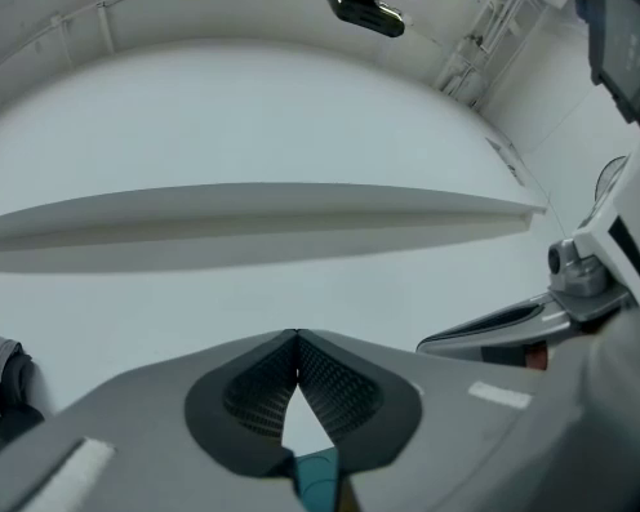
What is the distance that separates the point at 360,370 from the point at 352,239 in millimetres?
604

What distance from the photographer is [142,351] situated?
35.5cm

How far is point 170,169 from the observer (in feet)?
1.223

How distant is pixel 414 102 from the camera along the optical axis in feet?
3.448

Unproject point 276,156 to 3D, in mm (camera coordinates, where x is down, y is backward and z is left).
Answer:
(-270, -478, 115)

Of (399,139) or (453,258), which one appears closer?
(399,139)

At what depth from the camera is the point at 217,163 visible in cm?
41.7

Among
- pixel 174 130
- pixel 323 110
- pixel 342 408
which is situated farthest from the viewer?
pixel 323 110

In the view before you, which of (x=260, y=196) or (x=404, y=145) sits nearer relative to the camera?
(x=260, y=196)

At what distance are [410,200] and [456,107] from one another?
1.962m

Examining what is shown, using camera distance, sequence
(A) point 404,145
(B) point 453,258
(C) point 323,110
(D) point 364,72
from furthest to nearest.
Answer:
(D) point 364,72 > (B) point 453,258 > (A) point 404,145 > (C) point 323,110

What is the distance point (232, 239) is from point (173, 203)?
194mm

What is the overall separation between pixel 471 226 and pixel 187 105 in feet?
4.701

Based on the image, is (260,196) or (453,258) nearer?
(260,196)

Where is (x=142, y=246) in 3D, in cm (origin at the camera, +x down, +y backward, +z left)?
(-1.7, -43.8, 51.6)

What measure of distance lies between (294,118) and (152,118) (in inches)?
19.34

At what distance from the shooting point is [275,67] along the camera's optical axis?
0.733 metres

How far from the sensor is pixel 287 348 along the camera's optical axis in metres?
0.097

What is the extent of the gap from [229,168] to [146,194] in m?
0.220

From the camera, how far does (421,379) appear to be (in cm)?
6.2

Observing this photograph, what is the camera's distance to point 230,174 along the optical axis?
415mm

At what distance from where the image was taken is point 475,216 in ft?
3.266

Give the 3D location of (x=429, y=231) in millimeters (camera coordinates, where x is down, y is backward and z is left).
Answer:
(-102, -800, -480)
